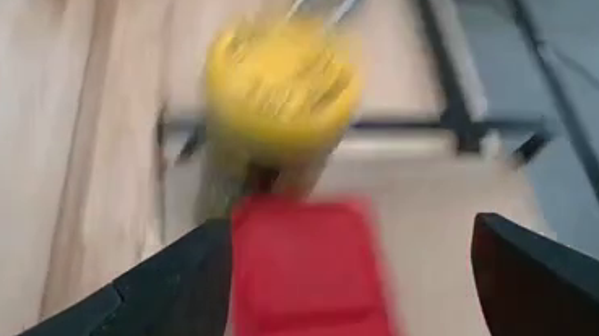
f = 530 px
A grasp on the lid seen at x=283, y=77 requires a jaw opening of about 4.7 centimetres.
